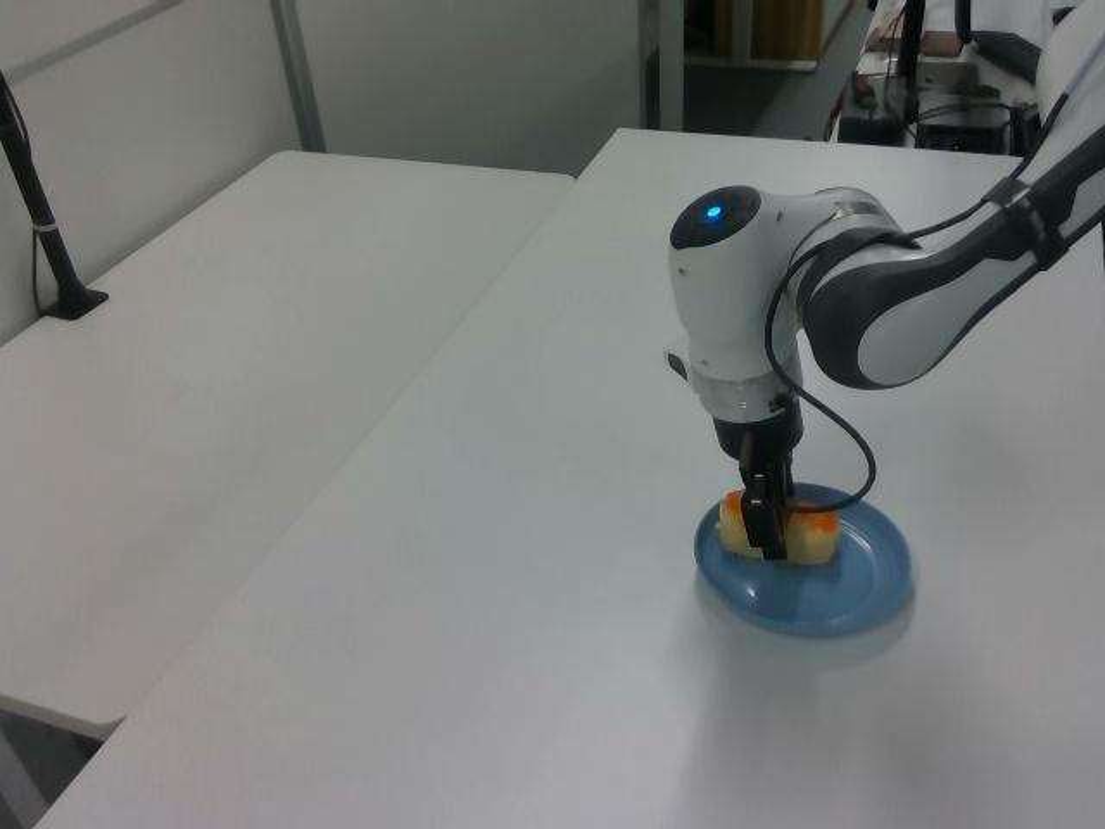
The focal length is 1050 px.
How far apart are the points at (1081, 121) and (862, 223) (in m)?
0.151
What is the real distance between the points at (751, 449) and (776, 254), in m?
0.181
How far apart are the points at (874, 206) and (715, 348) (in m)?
0.157
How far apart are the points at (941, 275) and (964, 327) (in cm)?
4.7
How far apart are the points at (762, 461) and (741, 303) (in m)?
0.170
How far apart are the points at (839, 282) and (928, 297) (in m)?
0.059
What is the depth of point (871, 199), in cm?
79.7
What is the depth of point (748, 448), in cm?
88.0
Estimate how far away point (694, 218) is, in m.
0.773
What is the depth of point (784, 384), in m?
0.835
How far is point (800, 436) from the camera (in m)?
0.893
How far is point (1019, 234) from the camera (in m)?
0.692
